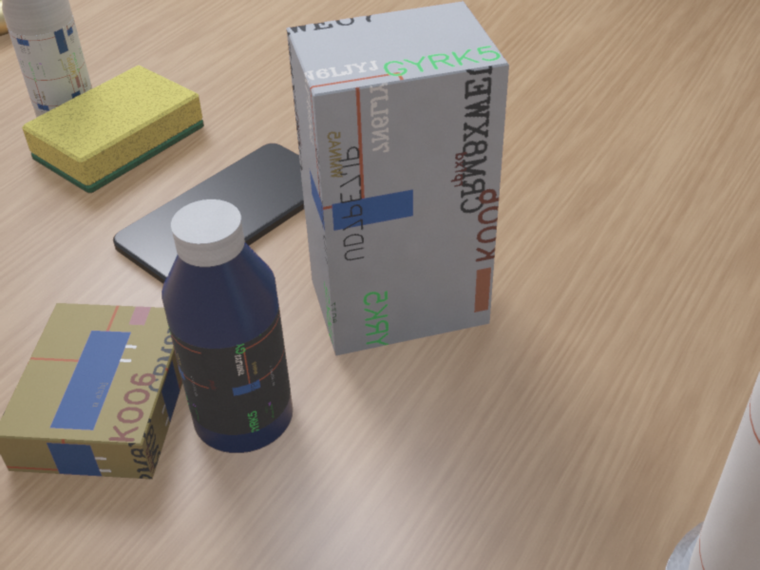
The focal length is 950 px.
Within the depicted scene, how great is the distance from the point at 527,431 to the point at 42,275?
30.9 cm

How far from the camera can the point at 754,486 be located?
24.0 cm

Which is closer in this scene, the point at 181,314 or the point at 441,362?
the point at 181,314

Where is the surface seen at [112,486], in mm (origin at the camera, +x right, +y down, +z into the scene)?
(-131, 99, 465)

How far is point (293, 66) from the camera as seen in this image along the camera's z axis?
46.0 cm

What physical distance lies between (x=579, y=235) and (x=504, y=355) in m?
0.116

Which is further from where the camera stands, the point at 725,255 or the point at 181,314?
the point at 725,255

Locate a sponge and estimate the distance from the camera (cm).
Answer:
(113, 127), 64.6 cm

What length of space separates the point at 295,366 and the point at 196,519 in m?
0.105

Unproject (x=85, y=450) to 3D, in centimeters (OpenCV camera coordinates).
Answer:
(-14.1, 8.0, 45.5)

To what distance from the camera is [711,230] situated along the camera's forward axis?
595 mm

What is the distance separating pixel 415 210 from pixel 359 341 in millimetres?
90

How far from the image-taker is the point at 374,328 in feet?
1.697

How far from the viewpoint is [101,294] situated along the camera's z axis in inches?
22.31

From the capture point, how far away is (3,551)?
44.0 cm

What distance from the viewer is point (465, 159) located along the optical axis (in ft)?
1.496

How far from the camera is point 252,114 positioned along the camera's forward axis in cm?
70.6

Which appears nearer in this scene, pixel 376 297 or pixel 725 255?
pixel 376 297
